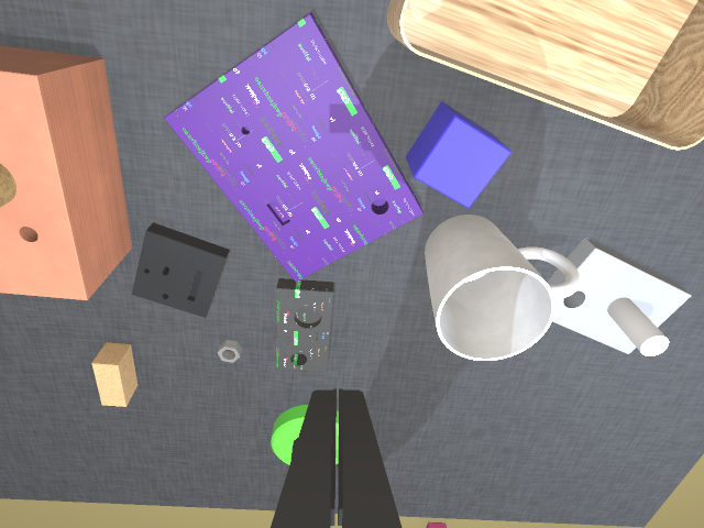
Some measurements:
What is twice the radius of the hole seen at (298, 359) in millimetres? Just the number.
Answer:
16
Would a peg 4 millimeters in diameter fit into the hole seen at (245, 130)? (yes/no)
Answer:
Yes
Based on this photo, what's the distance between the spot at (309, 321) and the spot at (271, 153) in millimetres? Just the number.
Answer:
164
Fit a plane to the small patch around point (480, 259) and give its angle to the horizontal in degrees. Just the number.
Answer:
87
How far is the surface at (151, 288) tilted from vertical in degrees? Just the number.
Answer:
90
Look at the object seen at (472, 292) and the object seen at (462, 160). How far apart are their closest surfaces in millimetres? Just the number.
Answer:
24
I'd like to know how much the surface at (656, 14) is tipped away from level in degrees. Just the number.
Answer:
0
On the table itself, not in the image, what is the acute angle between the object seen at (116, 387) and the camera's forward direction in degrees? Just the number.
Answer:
8
